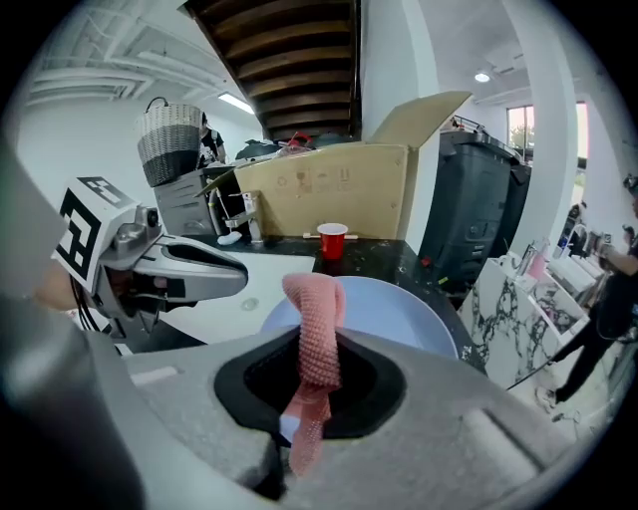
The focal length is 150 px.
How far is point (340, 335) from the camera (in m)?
0.079
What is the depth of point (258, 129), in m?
2.569
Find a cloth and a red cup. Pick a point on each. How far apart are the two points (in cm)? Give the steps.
Cloth: pixel (317, 296), depth ≈ 9.8 cm
Red cup: pixel (333, 236), depth ≈ 35.2 cm
Offset in the image plane ≈ 7.8 cm
Depth offset = 35.2 - 9.8 = 25.4 cm
Total distance = √(offset in the image plane² + depth offset²) = √(7.8² + 25.4²) = 26.6 cm
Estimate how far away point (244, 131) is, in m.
2.554
